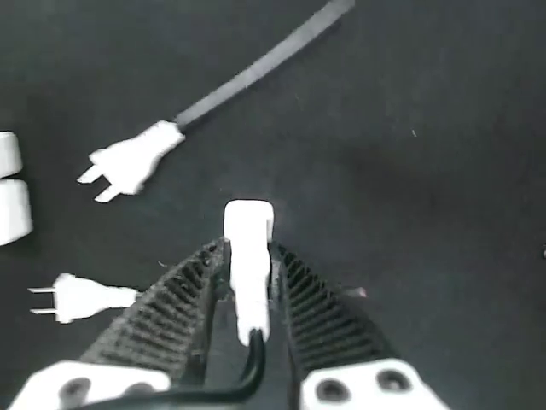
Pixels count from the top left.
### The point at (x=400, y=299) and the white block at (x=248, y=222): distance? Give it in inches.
5 in

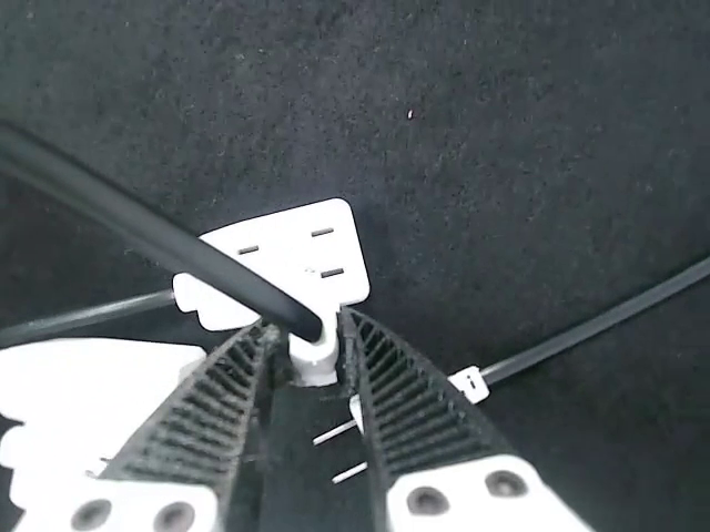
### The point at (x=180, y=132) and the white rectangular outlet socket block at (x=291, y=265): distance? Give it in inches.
3 in

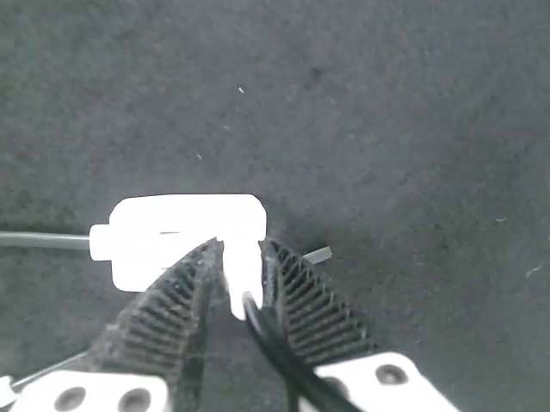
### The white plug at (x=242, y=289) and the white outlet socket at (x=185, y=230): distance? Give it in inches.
1 in

